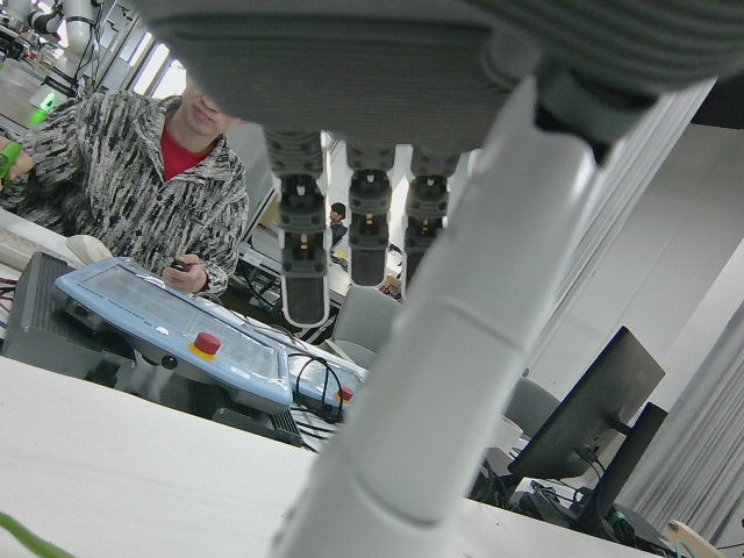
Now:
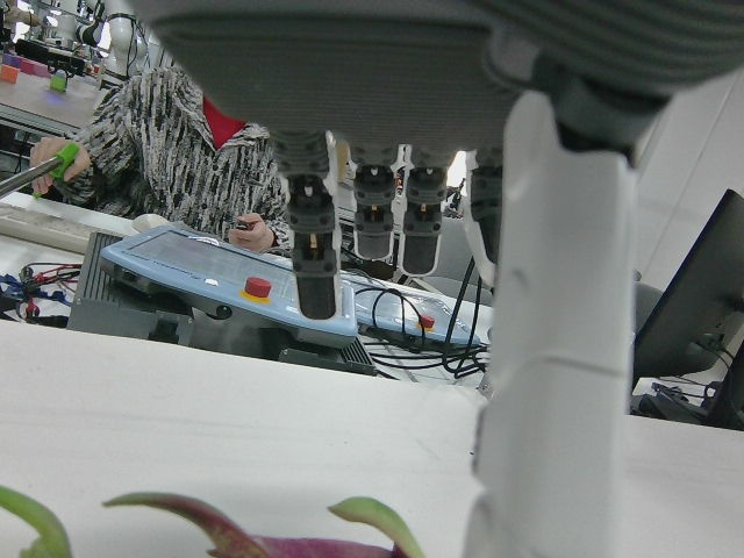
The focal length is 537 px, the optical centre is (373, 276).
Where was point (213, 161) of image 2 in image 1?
[158, 191]
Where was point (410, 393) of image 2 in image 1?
hidden
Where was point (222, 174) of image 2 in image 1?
[164, 206]
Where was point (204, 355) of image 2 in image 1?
[153, 407]
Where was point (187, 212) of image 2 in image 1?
[120, 235]
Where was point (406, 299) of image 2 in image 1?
[330, 367]
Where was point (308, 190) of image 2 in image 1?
moved
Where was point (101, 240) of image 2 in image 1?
[45, 261]
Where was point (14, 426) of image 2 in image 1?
out of view
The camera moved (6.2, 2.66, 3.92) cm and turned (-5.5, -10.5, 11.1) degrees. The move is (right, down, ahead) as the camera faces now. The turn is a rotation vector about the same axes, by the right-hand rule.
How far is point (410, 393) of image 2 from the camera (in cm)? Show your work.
In image 1: hidden, so can't triangulate
Depth ≈ 50.0 cm
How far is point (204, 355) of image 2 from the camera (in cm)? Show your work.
In image 1: (153, 407)
Lens distortion: small
Corrected for the turn = (153, 407) rotated by (5.5, 10.5, -11.1) degrees = (286, 376)
Parallax in x = 286 - 204 = 82 px
Pixels from centre = 286 - 373 = -87 px
Depth = (focal length × move right - pixels from centre × move ahead) / parallax = (537 × 6.2 - (-87) × 3.92) / 82 = (3329.4 - (-341.04)) / 82 = 3670.44 / 82 = 44.8 cm
